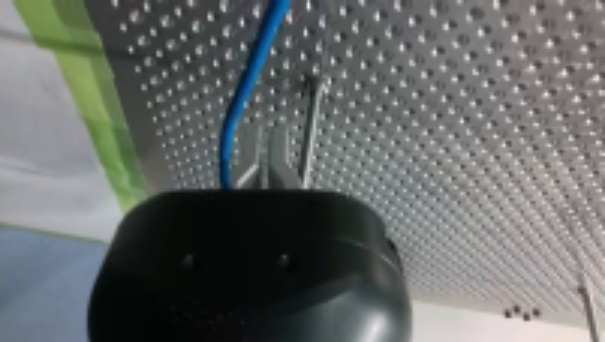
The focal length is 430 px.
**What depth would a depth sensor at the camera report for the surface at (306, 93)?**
About 31.6 centimetres.

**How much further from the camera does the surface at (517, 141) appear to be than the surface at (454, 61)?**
About 5.4 centimetres.

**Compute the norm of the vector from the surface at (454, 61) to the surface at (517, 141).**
About 9.8 centimetres.

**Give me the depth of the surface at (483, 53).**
About 26.3 centimetres.

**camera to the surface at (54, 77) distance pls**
About 34.6 centimetres.

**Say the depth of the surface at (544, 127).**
About 31.0 centimetres.

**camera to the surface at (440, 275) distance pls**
About 58.2 centimetres.

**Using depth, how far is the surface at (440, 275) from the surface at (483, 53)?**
About 39.6 centimetres.

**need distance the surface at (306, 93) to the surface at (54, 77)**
About 20.2 centimetres.

